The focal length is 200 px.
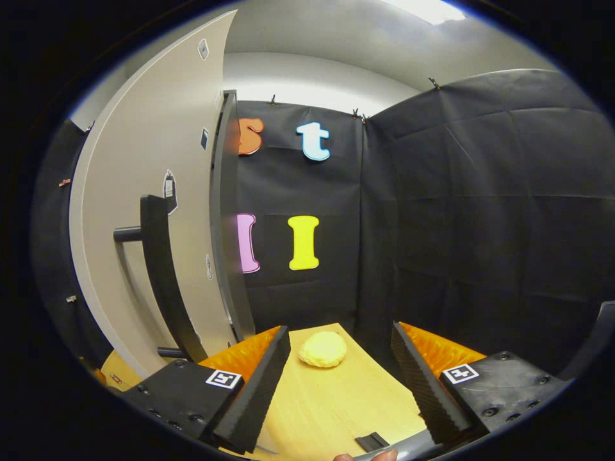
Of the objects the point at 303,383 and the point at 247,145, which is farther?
the point at 247,145

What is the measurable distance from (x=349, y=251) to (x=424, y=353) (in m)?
0.84

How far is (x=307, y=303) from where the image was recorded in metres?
0.88

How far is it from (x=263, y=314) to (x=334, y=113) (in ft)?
3.84

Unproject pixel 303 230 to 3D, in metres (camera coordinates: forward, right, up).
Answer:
(0.848, -0.019, -0.001)

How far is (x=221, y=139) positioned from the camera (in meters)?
0.31

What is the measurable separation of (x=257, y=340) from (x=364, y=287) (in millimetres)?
850

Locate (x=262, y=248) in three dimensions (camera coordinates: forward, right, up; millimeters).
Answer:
(819, -196, -85)

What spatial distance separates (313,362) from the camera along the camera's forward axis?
1.442ft

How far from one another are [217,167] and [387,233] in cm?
68.3

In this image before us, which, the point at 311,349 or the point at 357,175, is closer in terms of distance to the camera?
the point at 311,349

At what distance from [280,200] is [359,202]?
0.36m

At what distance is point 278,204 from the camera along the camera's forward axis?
81.3 cm

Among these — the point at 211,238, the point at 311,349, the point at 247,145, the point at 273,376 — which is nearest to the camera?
the point at 273,376

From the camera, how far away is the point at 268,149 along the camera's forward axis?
75.8 centimetres

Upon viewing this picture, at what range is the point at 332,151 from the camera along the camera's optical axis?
820mm

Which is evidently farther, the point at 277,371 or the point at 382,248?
the point at 382,248

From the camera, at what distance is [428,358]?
2.61 inches

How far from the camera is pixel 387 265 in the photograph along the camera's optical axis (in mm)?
753

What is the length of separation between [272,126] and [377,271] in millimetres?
883

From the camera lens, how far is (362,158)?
86.5 cm

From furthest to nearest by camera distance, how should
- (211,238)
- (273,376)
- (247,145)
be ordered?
(247,145) > (211,238) > (273,376)

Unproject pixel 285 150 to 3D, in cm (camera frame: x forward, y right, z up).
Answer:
(77.7, -10.9, 39.7)
